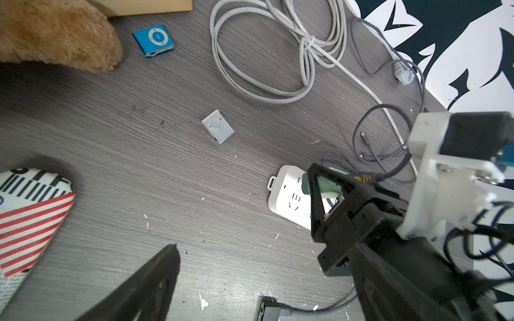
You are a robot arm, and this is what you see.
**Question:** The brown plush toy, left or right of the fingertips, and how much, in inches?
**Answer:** 7.4in to the left or so.

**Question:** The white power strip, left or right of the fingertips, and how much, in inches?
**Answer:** 1.6in to the right or so.

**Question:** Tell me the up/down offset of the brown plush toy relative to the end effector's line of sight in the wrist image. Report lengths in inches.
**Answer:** A correction of 4.2in up.

